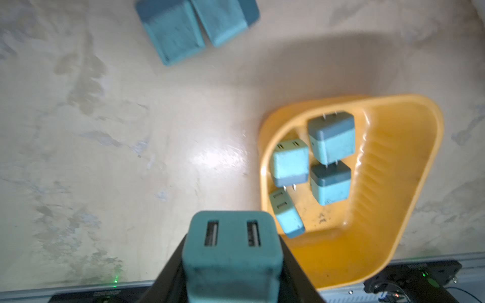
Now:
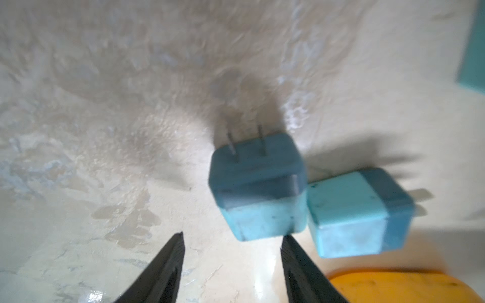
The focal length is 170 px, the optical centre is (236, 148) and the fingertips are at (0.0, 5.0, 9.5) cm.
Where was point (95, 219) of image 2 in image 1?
[57, 76]
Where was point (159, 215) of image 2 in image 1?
[105, 63]
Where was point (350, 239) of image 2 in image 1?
[219, 10]
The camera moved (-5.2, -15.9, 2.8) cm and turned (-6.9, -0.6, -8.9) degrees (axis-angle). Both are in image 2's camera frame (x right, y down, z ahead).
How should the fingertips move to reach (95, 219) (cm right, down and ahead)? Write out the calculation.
Same point in image 1: (57, 76)
Lens distortion: small
Corrected for the turn = (57, 76) rotated by (6.9, 0.6, 8.9) degrees = (64, 22)
Parallax in y = 22 - 219 = -197 px
Pixels from centre = 22 - 148 = -126 px
Depth = (focal length * move down - pixels from centre * move ahead) / parallax = (170 * (-15.9) - (-126) * 2.8) / (-197) = (-2703 - (-352.8)) / (-197) = -2350.2 / (-197) = 11.9 cm
Right of the camera ~ -9.9 cm
Down from the camera ~ 4.7 cm
From the fingertips = (right, down, depth) - fingertips = (-9.9, 4.7, 11.9) - (0.0, 5.0, 9.5) = (-9.9, -0.3, 2.4) cm
If I closed now, would that point be between the fingertips? no
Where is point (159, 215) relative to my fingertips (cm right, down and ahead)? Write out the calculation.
Same point in image 1: (105, 63)
Lens distortion: small
Corrected for the turn = (105, 63) rotated by (6.9, 0.6, 8.9) degrees = (115, 15)
Parallax in y = 15 - 215 = -200 px
Pixels from centre = 15 - 148 = -133 px
Depth = (focal length * move down - pixels from centre * move ahead) / parallax = (170 * (-15.9) - (-133) * 2.8) / (-200) = (-2703 - (-372.4)) / (-200) = -2330.6 / (-200) = 11.7 cm
Right of the camera ~ -5.3 cm
Down from the camera ~ 4.4 cm
From the fingertips = (right, down, depth) - fingertips = (-5.3, 4.4, 11.7) - (0.0, 5.0, 9.5) = (-5.3, -0.6, 2.2) cm
If I closed now, would that point be between the fingertips? no
